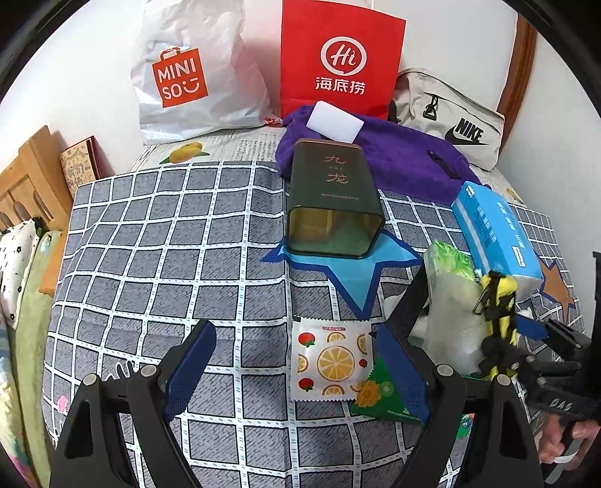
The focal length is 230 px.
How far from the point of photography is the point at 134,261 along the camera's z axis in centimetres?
19.8

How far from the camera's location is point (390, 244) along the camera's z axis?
0.760 ft

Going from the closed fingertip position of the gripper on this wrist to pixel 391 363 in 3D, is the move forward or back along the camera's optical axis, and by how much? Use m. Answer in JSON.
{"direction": "back", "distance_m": 0.040}

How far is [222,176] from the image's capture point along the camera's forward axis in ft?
0.858

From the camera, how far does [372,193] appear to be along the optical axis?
0.185 metres

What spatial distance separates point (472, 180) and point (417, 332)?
0.328 meters

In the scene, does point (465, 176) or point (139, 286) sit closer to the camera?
point (139, 286)

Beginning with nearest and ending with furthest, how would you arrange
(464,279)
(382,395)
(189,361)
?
(189,361) < (382,395) < (464,279)

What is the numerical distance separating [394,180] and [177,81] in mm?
356

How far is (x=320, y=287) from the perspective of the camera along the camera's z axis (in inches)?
7.84

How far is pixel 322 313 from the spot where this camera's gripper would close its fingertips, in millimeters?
58

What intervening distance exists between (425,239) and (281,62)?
38.8cm

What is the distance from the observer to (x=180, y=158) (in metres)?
0.309

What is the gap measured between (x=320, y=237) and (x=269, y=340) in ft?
0.314

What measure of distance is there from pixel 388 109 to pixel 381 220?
1.220ft

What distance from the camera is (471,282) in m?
0.157

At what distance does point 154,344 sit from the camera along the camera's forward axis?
15.3 cm

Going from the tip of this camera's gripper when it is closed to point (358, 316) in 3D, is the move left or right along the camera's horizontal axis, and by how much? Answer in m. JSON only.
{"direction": "right", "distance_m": 0.052}

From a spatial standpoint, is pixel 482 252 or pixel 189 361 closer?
pixel 189 361

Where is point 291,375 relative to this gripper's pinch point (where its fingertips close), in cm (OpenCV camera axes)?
(-0.3, 4.3, 1.3)

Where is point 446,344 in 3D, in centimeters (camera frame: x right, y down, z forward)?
(11.5, 6.4, 14.2)

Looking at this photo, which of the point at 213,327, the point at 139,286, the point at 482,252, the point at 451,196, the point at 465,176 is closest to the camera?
the point at 213,327

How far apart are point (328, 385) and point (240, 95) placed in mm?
412

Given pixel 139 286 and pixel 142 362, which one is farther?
pixel 139 286

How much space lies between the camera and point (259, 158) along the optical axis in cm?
31.7

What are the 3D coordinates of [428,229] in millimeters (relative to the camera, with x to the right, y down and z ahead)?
(164, -39, 252)

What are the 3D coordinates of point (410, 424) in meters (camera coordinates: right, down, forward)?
(0.089, 0.128, 0.130)
